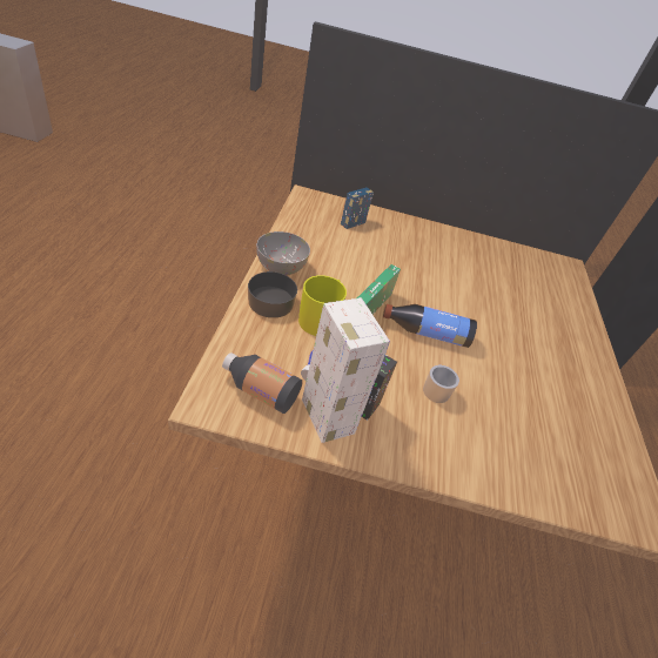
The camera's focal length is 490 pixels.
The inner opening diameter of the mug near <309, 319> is 0.080 m.
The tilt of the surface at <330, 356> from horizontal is 90 degrees.
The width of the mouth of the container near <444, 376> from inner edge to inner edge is 0.046 m.
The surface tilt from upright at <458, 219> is 0 degrees.
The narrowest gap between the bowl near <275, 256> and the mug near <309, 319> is 0.086 m.
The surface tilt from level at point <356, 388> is 90 degrees.
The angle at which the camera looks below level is 43 degrees.
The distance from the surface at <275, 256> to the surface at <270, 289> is 0.117 m.
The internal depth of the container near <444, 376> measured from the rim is 0.041 m.
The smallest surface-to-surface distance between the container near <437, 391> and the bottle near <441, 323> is 0.101 m.
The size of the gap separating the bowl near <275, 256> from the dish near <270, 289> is 0.014 m.
